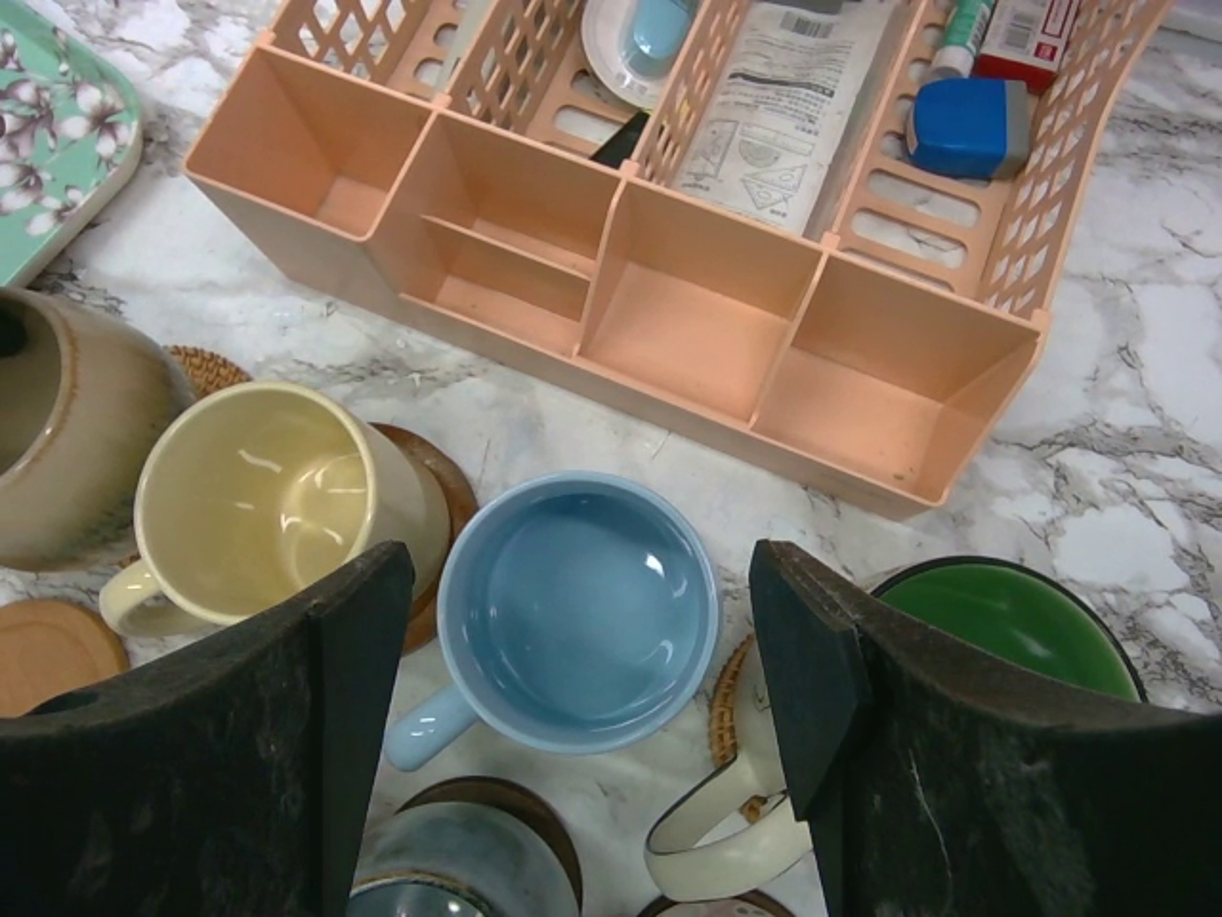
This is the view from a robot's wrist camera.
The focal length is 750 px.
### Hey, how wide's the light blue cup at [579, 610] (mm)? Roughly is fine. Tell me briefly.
Maybe 90 millimetres.

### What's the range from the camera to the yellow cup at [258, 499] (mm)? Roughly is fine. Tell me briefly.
About 303 millimetres.

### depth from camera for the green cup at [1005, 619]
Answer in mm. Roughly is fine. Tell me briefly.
Estimated at 249 millimetres.

